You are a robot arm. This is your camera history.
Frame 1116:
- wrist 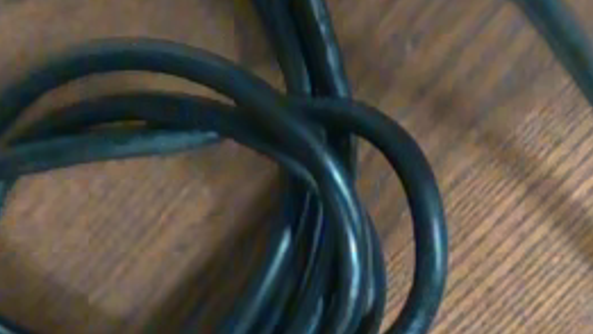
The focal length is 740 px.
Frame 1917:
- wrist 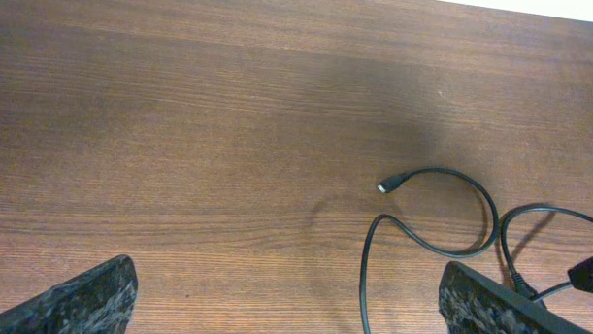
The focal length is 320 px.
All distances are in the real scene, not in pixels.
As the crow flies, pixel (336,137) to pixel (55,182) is 32.6 centimetres.
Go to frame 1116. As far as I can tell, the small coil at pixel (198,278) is 15.5 centimetres from the camera.
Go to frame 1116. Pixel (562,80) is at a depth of 14.5 centimetres.
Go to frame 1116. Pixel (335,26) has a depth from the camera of 15.2 centimetres.
